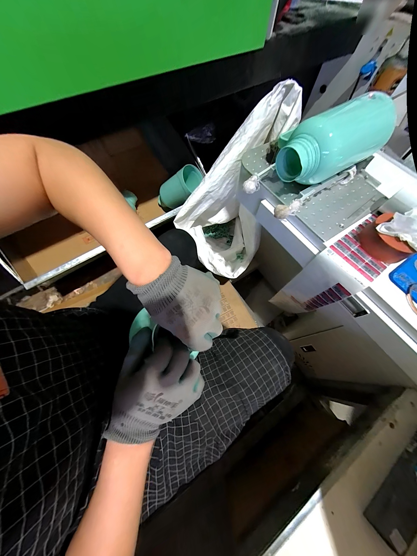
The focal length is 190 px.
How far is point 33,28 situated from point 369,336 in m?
0.795

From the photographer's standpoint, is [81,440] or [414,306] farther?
[414,306]

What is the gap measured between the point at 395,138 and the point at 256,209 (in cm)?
52.0

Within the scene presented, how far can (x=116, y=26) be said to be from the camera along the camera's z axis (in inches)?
12.30

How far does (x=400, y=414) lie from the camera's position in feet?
1.273

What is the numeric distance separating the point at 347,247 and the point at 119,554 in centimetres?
61.0

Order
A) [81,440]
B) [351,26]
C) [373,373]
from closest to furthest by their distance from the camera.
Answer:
[81,440] < [373,373] < [351,26]

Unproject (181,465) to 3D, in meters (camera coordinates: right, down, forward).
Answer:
(-0.051, 0.355, 0.355)

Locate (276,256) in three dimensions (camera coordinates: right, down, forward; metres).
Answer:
(0.352, -0.112, 0.970)

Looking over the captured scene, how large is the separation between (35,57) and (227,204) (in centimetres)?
85.0

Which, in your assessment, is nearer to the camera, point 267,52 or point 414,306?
point 414,306

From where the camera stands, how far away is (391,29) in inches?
30.17

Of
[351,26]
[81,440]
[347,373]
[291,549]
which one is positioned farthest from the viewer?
[351,26]

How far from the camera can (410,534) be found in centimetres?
28.9

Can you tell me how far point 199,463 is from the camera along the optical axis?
38.4 centimetres

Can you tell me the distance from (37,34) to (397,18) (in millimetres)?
1287

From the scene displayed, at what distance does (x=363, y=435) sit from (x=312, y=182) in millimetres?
554

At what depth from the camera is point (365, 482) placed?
343 mm

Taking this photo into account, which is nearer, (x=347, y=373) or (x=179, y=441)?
(x=179, y=441)

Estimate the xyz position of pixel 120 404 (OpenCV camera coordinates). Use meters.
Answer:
(-0.111, 0.160, 0.238)

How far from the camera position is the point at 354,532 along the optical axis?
32.0 centimetres

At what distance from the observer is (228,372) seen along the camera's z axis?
379 mm

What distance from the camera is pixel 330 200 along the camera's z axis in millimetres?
470
